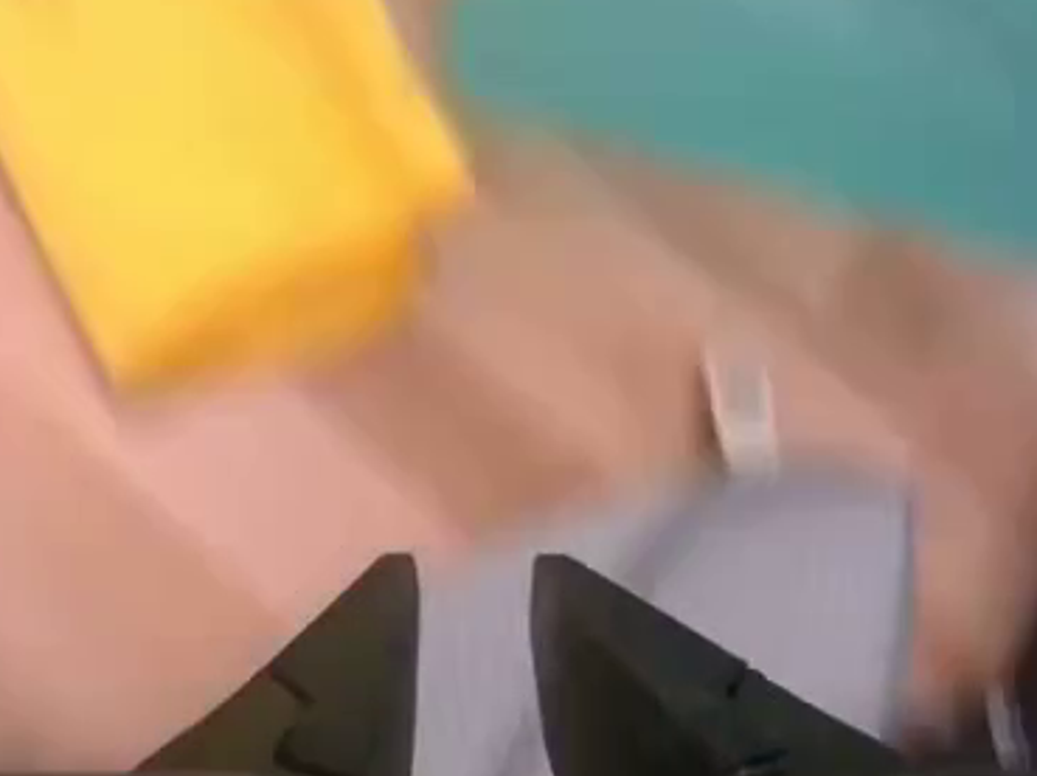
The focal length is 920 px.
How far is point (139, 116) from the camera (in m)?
0.216
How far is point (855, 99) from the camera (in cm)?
28.7
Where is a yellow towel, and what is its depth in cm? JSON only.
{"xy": [226, 141], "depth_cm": 21.9}
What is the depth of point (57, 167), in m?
0.209
